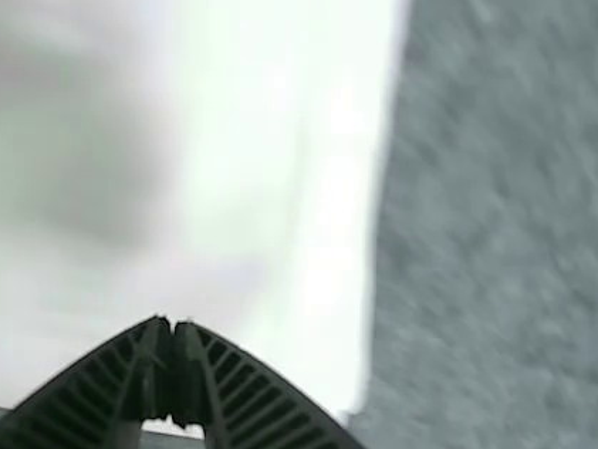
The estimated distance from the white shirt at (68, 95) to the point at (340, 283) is 7.8 cm.
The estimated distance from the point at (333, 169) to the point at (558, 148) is 5.2 cm.
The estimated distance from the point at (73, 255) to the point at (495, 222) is 10.0 cm.
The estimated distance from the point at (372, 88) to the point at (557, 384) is 8.5 cm.
